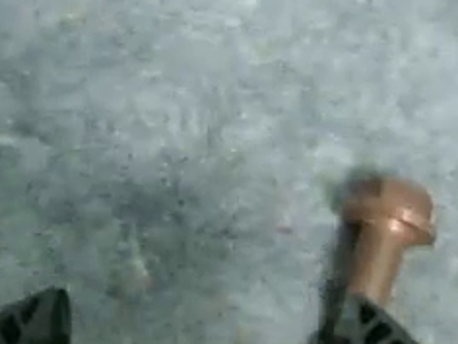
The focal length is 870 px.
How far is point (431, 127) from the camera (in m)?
0.202
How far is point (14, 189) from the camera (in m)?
0.203
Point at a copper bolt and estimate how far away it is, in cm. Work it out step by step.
Location: (394, 210)
Endpoints: (387, 179), (393, 283)
Apparent span = √((393 - 387)² + (283 - 179)²) = 104 px
True span ≈ 2.2 cm
Depth = focal length · true span / apparent span = 870 · 2.2 / 104 = 18.4 cm
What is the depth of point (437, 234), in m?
0.191
